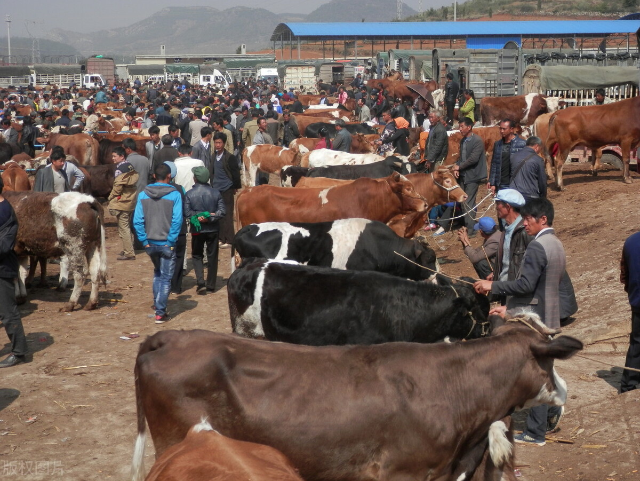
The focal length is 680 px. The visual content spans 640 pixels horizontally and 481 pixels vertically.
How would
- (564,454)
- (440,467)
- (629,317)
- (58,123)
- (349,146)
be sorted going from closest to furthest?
(440,467) → (564,454) → (629,317) → (349,146) → (58,123)

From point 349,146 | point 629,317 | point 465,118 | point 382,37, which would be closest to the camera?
point 629,317

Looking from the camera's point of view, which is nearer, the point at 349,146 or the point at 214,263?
the point at 214,263

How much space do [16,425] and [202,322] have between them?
316 centimetres

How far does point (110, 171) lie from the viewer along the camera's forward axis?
14250 millimetres

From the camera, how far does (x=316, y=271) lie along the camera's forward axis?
5793mm

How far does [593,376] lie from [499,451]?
299 cm

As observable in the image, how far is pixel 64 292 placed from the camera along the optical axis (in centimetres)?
1015

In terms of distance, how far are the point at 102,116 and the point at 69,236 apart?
1707 centimetres

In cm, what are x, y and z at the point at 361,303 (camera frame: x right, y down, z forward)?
(34, 52, 556)

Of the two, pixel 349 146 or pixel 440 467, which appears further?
pixel 349 146

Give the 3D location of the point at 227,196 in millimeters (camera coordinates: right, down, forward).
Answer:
(-1598, -765, 11695)

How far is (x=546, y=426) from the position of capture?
530 centimetres

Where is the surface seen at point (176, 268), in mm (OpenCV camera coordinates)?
(-2110, 415, 9938)

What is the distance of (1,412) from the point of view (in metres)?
6.10

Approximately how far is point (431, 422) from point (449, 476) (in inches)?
14.0

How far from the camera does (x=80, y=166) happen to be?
47.1ft

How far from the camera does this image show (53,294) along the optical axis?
1005 cm

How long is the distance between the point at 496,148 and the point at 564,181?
4.25 metres

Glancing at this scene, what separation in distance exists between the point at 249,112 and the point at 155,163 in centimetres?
882

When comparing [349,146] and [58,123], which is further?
[58,123]

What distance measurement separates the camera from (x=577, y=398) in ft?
19.5

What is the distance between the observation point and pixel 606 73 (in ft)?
62.0
